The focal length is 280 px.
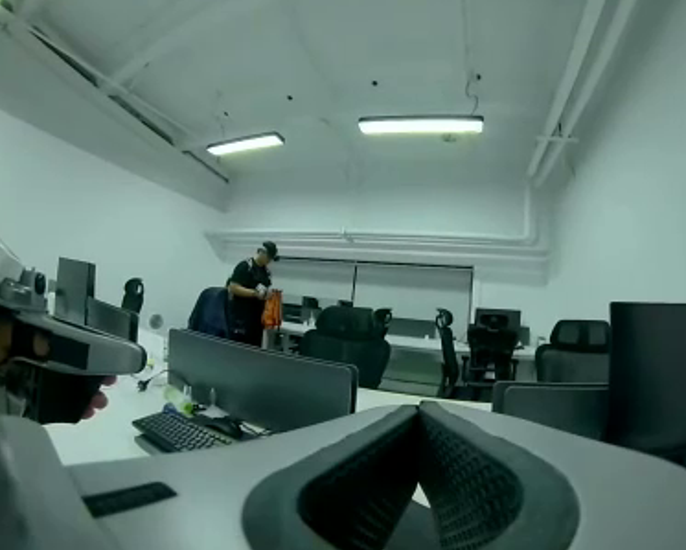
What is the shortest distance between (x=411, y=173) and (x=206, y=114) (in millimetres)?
3050

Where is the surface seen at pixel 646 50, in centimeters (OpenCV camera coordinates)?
(177.2, -146.2, 74.8)

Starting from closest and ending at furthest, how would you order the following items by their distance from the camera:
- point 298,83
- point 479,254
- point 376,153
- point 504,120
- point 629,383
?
point 629,383
point 504,120
point 298,83
point 479,254
point 376,153

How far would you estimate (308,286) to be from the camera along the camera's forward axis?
4.706m

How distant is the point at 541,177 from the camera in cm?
255.5

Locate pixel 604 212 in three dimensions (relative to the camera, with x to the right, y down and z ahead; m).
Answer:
(2.058, -0.512, 1.560)

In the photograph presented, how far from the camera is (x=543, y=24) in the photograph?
134.4 cm

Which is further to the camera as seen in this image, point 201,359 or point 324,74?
point 324,74

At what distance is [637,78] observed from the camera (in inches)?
35.97

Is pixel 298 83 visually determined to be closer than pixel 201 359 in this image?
No

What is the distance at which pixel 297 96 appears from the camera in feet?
9.979

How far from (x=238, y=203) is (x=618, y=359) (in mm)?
5593

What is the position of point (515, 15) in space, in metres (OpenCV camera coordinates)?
(1.199, -2.076, 1.387)

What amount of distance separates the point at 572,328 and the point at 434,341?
2.211 meters

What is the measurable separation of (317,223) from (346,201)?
1.875ft

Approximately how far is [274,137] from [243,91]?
2.818 ft

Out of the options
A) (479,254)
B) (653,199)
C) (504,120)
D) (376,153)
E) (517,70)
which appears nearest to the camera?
(653,199)

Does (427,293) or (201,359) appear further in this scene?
(427,293)

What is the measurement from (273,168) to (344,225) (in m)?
1.812

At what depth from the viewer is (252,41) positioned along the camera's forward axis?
7.645ft

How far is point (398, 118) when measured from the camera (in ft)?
7.583

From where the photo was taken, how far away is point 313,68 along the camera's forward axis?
2576 mm

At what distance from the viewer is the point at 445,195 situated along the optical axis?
137.76 inches
